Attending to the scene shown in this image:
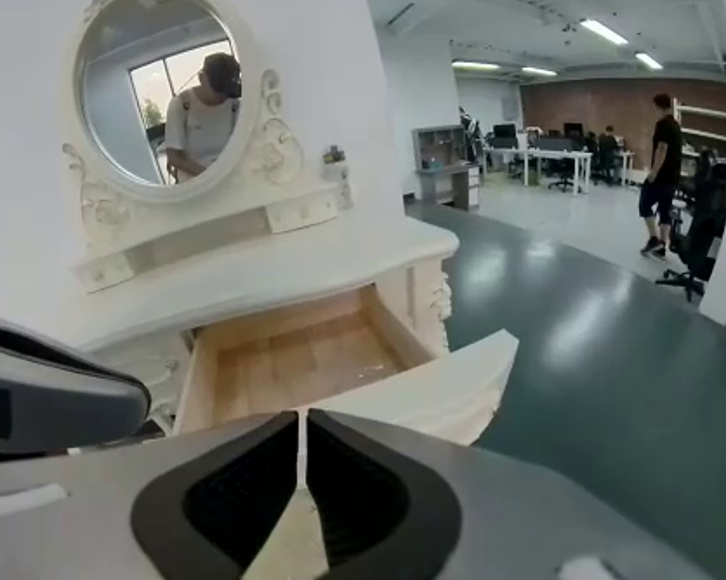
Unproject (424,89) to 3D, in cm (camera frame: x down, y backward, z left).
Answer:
(-299.4, -346.5, -105.0)

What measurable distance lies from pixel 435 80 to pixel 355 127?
409.9 centimetres

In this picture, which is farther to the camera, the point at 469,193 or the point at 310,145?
the point at 469,193

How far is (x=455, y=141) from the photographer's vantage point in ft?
12.37

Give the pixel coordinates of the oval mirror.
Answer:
(158,85)

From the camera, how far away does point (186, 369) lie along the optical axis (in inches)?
14.77

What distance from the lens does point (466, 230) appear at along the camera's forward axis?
270.9cm

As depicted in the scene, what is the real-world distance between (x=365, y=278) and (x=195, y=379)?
28.5cm

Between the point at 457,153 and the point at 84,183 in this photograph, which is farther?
the point at 457,153

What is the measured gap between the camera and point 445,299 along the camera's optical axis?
0.51 meters

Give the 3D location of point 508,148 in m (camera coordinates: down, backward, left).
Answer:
(-2.836, -4.887, -3.065)

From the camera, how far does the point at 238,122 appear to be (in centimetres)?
54.8

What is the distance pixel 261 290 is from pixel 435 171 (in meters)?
3.92

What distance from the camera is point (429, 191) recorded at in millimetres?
3827

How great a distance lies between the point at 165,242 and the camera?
56.2 centimetres

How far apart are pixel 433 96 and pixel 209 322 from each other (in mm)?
4610

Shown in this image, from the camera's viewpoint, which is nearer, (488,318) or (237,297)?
(237,297)

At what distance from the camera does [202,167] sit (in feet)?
1.89
